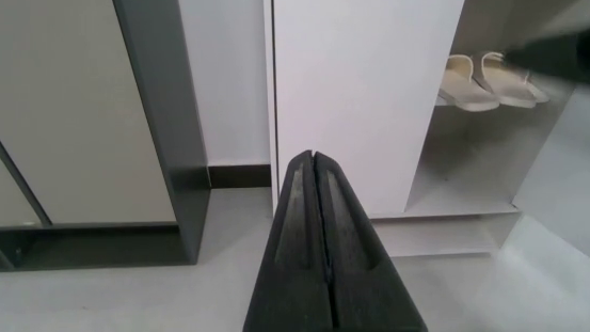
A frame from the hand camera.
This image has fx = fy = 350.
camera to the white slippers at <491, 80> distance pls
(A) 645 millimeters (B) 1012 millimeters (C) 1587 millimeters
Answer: A
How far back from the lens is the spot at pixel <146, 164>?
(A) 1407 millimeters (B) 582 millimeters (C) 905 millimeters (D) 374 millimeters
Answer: B
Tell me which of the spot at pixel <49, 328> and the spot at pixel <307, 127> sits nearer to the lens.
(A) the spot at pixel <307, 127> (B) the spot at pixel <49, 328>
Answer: A
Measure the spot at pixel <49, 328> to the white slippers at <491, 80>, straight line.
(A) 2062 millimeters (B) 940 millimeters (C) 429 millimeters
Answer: B
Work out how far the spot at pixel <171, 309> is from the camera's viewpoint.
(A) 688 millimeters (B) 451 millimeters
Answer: A
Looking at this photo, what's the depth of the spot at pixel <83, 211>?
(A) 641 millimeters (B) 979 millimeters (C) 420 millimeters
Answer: A
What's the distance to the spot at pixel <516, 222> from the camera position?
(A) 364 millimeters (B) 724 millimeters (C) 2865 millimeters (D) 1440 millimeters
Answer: B
